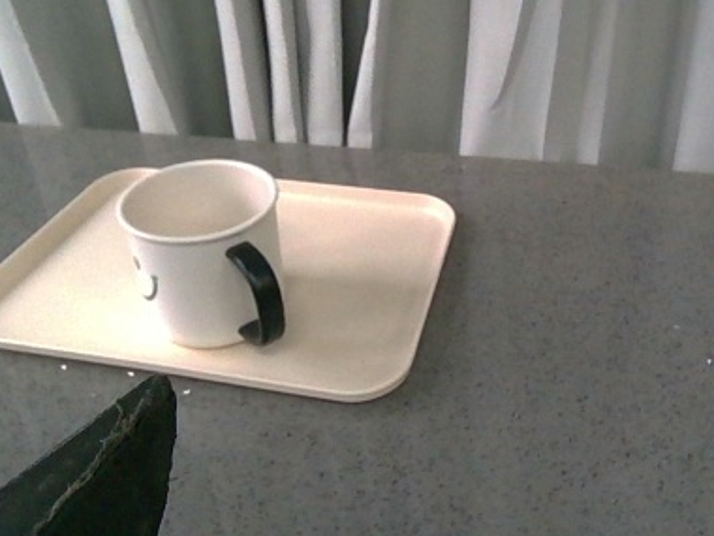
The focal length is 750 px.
* **nearer the camera, the surface at (265, 31) or the surface at (423, 525):** surface at (423, 525)
* **the surface at (17, 409) depth (cm):** 45.0
* **deeper of the surface at (450, 19) and the surface at (201, 495):** surface at (450, 19)
* **the surface at (436, 38) distance from lens (cm):** 63.9
* **the surface at (436, 38) to the surface at (423, 525) dist (cm):** 42.6
